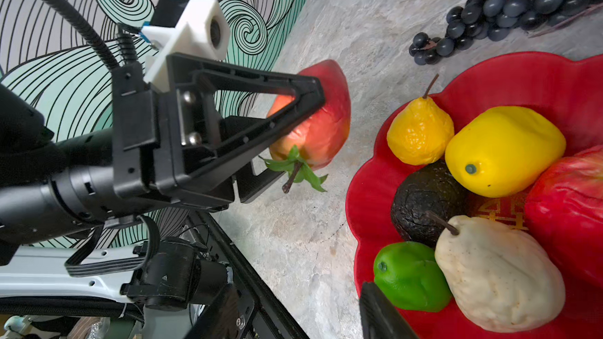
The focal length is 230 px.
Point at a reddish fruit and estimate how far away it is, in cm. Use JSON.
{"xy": [319, 136], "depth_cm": 12.7}
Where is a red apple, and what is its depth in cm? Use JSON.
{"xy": [573, 200], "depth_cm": 12.9}
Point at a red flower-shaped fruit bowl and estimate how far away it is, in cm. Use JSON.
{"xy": [570, 92], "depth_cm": 17.8}
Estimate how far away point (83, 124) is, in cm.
50.8
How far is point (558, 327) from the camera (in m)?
0.15
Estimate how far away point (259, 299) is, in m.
0.36
